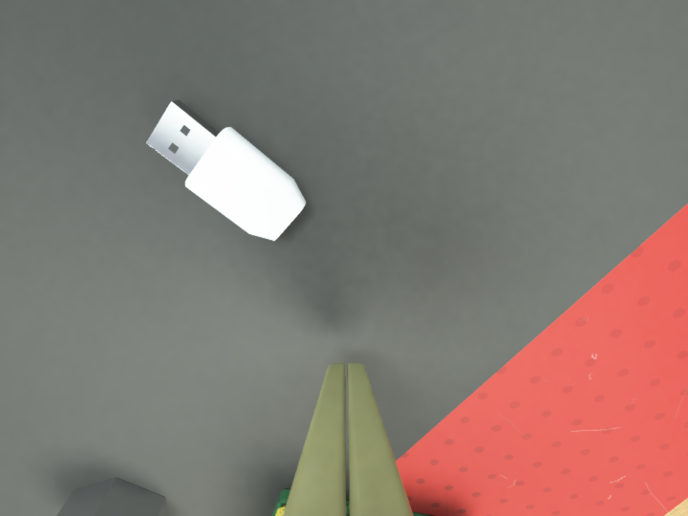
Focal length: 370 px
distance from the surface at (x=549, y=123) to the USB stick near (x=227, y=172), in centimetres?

7.8

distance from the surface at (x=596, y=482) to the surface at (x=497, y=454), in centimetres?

4.7

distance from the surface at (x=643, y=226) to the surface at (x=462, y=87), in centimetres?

6.4

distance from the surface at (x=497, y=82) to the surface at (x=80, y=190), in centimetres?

10.8

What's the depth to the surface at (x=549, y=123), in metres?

0.090

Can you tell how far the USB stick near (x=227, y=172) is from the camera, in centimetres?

8.8

